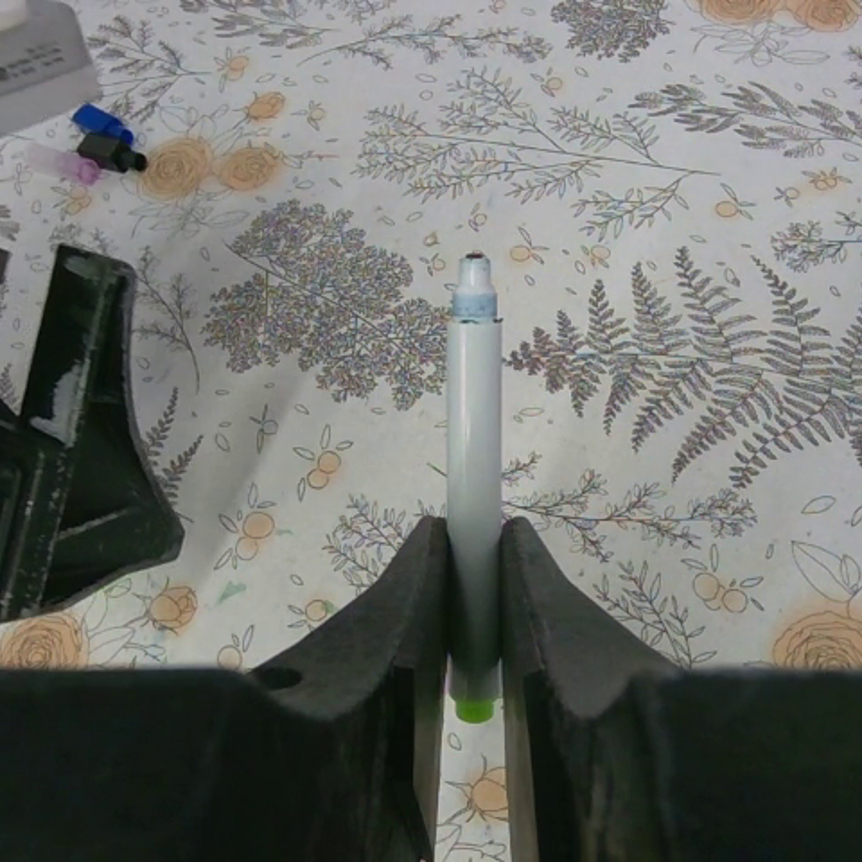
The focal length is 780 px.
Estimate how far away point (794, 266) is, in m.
0.310
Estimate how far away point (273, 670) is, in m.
0.077
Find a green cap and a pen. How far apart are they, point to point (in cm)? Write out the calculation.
Green cap: pixel (473, 710), depth ≈ 13.5 cm
Pen: pixel (473, 516), depth ≈ 12.9 cm
Gap in the image plane ≈ 3.4 cm
Depth gap = 13.5 − 12.9 = 0.6 cm
Total distance = √(gap in the image plane² + depth gap²) = √(3.4² + 0.6²) = 3.5 cm
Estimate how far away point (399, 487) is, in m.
0.300
